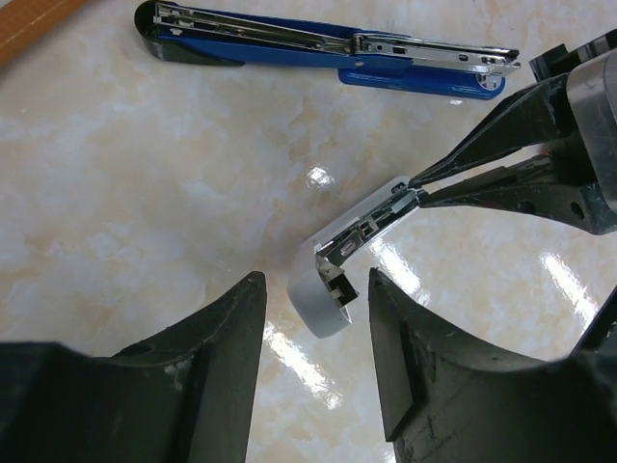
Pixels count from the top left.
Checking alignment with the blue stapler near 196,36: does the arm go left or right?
left
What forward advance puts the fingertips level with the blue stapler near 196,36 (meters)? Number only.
0.159
